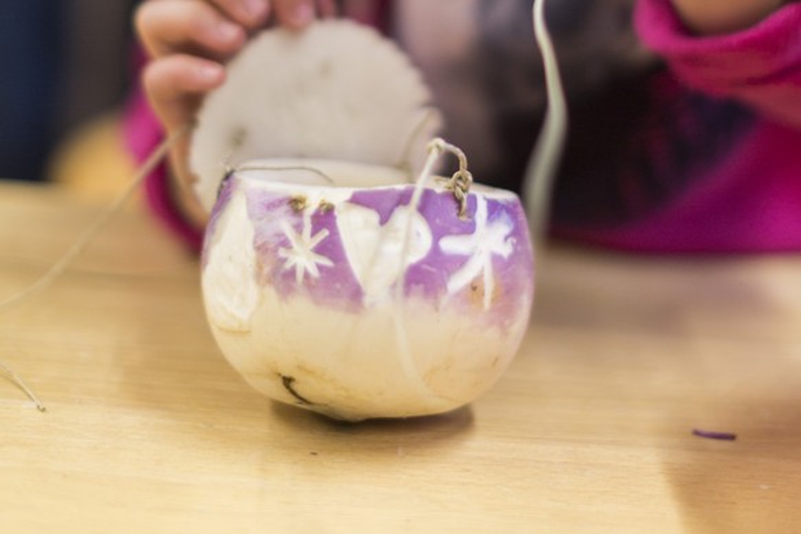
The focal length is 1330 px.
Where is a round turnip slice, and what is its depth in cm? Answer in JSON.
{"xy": [314, 105], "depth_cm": 41.9}
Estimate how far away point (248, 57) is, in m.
0.411
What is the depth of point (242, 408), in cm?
36.0
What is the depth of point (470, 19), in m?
0.591
